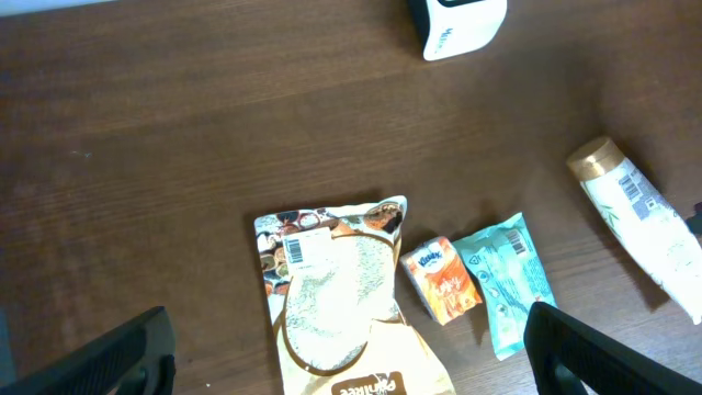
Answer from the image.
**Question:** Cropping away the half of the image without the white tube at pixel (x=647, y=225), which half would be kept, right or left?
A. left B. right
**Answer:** B. right

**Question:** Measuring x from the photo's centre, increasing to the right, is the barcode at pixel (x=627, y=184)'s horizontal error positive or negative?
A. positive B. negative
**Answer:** A. positive

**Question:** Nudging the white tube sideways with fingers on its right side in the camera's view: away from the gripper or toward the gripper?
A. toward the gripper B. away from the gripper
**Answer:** A. toward the gripper

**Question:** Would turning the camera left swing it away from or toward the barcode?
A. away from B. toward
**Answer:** A. away from

